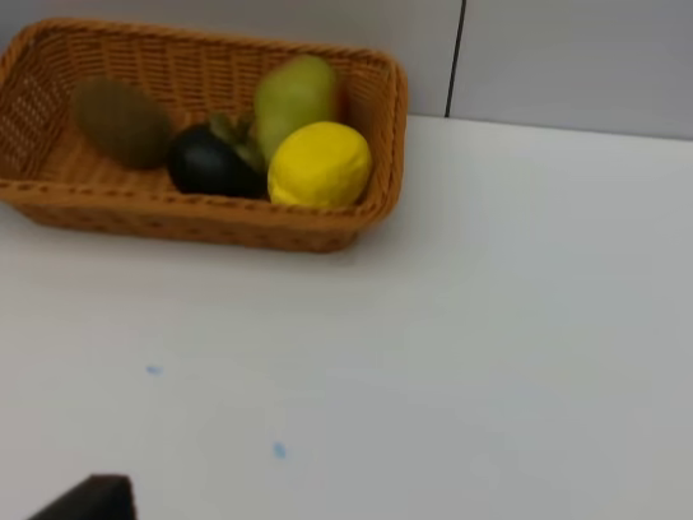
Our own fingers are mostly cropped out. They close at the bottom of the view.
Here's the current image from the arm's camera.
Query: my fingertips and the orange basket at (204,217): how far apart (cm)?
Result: The distance from the fingertips to the orange basket at (204,217) is 40.8 centimetres.
